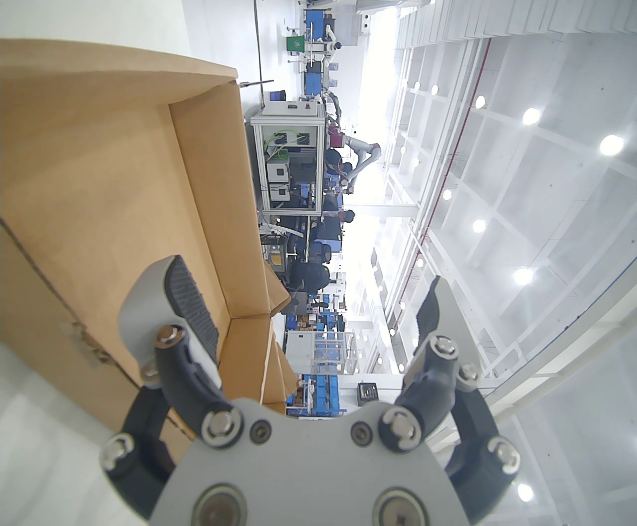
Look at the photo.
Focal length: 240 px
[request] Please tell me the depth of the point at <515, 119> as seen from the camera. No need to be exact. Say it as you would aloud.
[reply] Two hundred thirty-one centimetres.
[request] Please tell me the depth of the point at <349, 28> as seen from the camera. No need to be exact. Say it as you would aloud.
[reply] Four hundred seven centimetres.
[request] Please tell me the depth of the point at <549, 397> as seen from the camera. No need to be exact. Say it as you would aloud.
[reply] Two hundred three centimetres.
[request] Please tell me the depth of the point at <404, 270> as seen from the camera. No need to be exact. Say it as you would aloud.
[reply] Four hundred fifty-two centimetres.
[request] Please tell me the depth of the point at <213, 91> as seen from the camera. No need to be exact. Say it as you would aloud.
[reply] Twenty-one centimetres.
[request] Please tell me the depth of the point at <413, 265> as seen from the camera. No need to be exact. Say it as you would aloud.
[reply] Four hundred thirty centimetres.
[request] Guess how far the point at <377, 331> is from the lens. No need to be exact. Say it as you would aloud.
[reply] Five hundred twelve centimetres.
